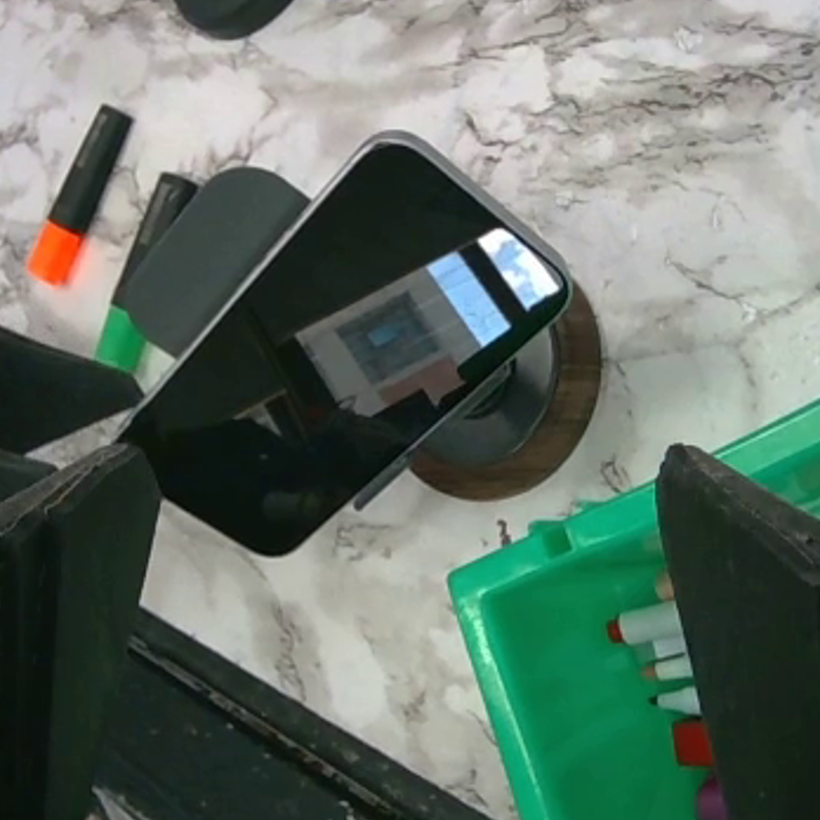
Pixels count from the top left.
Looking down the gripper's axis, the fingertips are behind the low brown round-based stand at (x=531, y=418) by 4.1 inches.
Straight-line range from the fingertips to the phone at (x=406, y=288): 4.4 inches.
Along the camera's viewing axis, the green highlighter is 18.4 inches out.
